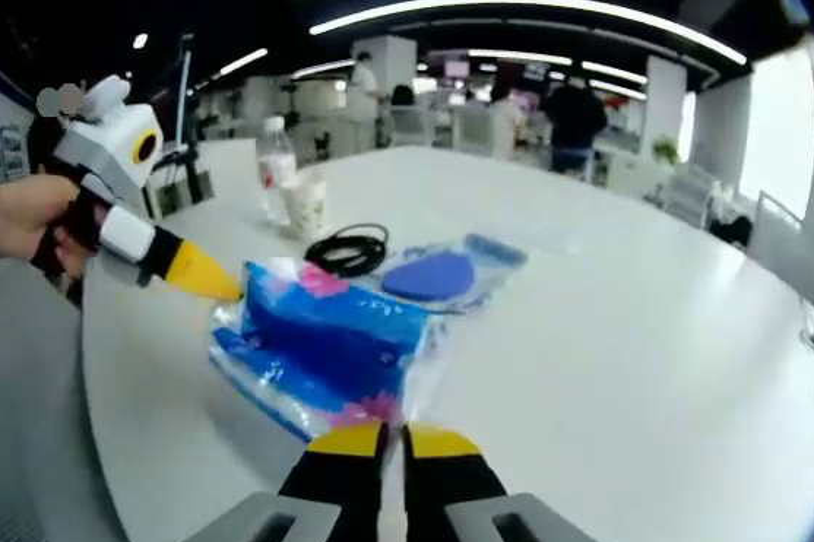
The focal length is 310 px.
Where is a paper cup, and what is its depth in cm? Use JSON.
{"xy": [306, 192], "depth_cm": 39.3}
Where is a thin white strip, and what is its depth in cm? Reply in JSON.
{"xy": [614, 72], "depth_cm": 327.5}
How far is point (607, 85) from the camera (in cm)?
343.4
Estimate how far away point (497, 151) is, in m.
2.34
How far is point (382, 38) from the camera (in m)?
4.14
